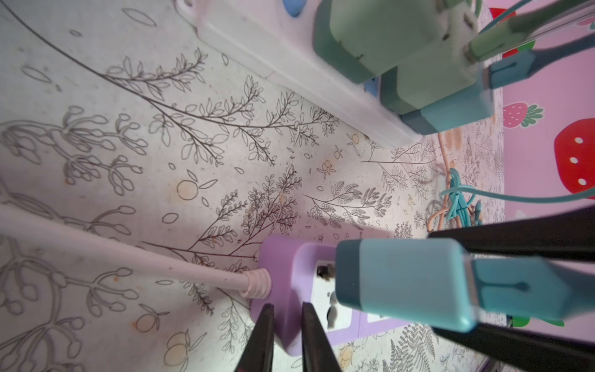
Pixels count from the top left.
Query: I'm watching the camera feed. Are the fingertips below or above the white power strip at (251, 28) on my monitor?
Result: below
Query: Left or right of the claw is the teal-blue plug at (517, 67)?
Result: right
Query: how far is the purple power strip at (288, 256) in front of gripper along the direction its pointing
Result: 0.9 cm
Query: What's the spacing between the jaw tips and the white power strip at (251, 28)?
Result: 11.7 cm
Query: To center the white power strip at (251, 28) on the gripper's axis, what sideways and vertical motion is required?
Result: left 1.7 cm / up 10.6 cm
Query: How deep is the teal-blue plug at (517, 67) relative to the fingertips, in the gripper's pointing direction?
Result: 6.6 cm
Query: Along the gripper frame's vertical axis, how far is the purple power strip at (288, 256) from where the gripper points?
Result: up 2.2 cm
